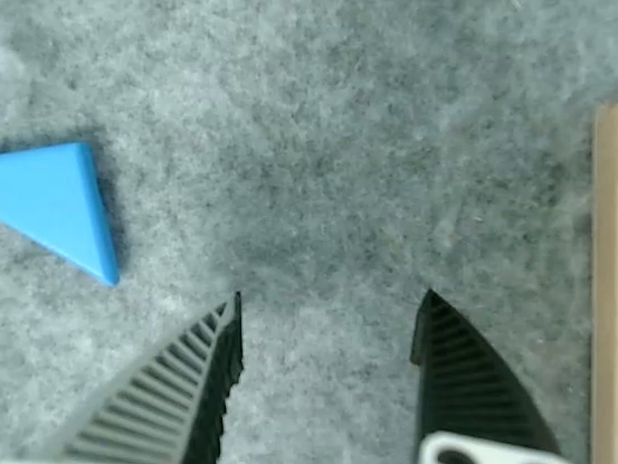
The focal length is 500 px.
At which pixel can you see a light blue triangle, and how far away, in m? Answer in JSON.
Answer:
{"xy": [48, 201], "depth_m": 0.111}

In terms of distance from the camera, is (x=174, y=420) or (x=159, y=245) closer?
(x=174, y=420)

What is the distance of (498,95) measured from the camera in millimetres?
115

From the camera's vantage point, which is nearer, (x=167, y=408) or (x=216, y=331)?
(x=167, y=408)

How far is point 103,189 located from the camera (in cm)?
11.7

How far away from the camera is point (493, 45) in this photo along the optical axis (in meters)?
0.11

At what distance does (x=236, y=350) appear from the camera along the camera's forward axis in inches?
4.40

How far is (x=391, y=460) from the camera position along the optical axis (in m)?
0.14

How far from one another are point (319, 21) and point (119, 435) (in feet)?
0.29

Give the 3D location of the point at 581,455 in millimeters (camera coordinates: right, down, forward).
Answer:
(73, 60, 137)

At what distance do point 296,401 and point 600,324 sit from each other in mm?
78

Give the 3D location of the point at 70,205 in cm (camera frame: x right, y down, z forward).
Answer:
(-5.3, -0.6, 11.1)

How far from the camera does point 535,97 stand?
115mm

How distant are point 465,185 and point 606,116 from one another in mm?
34

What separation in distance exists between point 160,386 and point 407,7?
0.302ft

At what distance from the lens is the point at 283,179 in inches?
4.61

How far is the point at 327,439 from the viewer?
13.3cm

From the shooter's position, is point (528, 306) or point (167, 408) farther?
point (528, 306)
